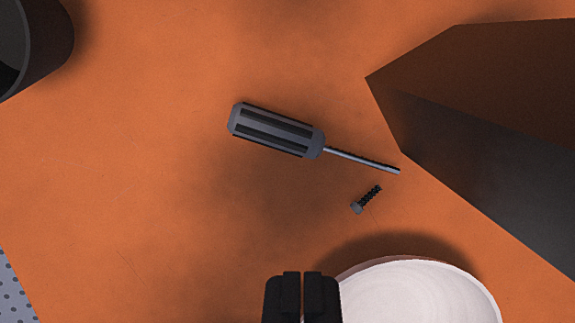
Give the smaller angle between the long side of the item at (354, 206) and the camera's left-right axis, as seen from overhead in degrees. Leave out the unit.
45
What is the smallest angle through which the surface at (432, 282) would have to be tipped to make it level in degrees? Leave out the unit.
35
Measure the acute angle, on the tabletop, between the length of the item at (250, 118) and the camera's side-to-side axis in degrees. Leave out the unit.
20
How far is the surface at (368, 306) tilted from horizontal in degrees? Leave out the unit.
0
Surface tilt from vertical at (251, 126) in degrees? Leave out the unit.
82
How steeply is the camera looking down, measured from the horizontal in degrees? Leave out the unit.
73
